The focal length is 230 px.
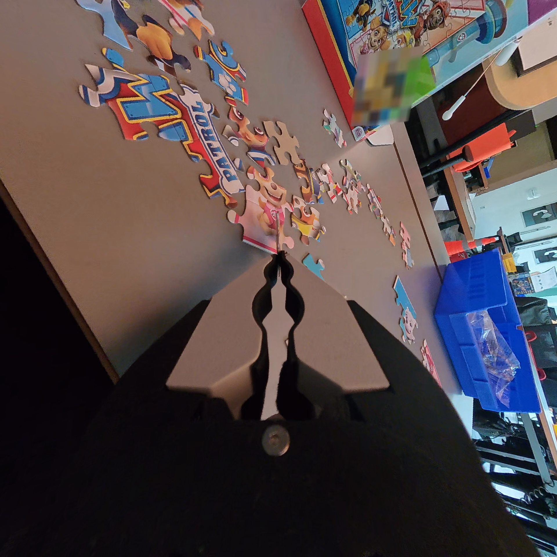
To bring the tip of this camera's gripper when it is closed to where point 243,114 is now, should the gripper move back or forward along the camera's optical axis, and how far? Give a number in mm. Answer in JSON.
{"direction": "forward", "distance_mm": 33}

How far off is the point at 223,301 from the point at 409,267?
15.05 inches

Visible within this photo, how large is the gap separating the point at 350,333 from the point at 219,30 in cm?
25.0

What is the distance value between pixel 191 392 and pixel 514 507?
11.189 feet

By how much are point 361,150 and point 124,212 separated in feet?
1.14

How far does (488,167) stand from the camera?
4.16 meters

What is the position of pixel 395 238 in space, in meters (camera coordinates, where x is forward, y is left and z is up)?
(0.371, -0.185, 0.063)

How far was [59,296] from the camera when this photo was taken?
0.09 meters

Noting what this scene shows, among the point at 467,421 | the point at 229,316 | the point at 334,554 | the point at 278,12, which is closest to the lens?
the point at 334,554

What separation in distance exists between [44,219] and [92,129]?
51mm

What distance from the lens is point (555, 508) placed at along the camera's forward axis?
1853 millimetres

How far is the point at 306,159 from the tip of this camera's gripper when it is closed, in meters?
0.14

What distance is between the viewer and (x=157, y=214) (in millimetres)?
124

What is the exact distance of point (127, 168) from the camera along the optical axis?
11.8 centimetres

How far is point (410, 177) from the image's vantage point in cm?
51.9

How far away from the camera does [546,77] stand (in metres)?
0.29

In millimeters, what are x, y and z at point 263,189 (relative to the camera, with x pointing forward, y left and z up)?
(184, 12, 70)

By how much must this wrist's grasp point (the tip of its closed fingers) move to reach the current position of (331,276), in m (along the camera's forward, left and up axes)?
(0.073, -0.051, -0.013)

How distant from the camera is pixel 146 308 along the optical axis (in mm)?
111

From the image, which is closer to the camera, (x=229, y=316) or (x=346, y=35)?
(x=229, y=316)

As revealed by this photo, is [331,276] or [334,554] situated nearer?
[334,554]

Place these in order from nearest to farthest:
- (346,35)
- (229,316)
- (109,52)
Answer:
(229,316), (109,52), (346,35)

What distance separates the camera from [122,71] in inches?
4.95

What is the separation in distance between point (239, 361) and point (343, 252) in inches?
8.09

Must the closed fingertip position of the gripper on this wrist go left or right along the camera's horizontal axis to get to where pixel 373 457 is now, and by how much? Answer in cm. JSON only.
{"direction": "right", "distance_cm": 1.8}

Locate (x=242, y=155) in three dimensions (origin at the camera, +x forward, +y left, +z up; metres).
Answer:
(0.176, 0.027, 0.092)

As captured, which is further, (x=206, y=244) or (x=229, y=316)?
(x=206, y=244)
